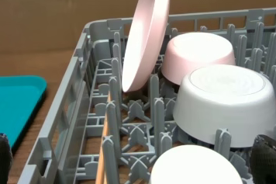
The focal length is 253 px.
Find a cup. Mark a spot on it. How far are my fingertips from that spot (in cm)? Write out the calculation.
Where the fingertips would meet: at (129, 147), depth ≈ 9.5 cm
Cup: at (193, 173), depth ≈ 15.7 cm
Ahead = object depth - fingertip depth = 15.7 - 9.5 = 6.2 cm
Right of the fingertips ≈ 4.1 cm
Down from the fingertips ≈ 3.9 cm
Distance = √(ahead² + right² + down²) = √(6.2² + 4.1² + 3.9²) = 8.4 cm
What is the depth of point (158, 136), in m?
0.290
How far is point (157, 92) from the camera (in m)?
0.323
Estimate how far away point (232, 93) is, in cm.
25.3
